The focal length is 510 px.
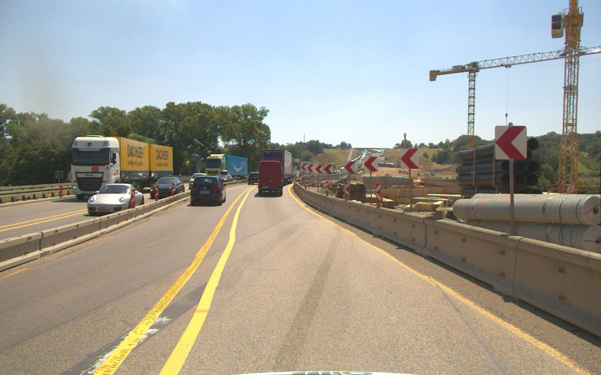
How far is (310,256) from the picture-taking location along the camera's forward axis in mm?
10568

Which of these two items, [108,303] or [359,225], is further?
[359,225]

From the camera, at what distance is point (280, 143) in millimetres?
57971

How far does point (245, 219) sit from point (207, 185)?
320 inches

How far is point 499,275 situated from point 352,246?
16.7 ft

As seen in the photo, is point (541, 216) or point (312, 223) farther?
point (312, 223)

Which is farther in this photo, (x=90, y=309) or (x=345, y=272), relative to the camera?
(x=345, y=272)

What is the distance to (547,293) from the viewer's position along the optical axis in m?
6.14

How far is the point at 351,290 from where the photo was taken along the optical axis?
23.8 ft

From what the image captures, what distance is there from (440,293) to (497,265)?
1129mm

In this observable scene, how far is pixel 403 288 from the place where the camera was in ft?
24.4

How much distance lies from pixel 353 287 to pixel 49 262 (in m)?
6.18

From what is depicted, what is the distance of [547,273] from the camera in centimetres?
638

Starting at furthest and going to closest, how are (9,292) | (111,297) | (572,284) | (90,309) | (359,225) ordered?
1. (359,225)
2. (9,292)
3. (111,297)
4. (90,309)
5. (572,284)

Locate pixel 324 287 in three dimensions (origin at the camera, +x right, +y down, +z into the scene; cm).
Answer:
(27, 144, 737)

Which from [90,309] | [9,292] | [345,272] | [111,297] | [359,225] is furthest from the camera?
[359,225]

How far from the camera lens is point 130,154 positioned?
3668cm

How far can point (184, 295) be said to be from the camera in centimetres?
689

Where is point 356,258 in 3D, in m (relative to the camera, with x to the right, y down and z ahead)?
(1.03, 1.43, 10.16)

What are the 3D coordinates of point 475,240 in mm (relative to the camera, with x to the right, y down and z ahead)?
(2820, 894, 8408)

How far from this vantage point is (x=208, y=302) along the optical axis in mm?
6484

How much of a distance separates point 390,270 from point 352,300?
248 cm

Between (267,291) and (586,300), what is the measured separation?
3.97 meters
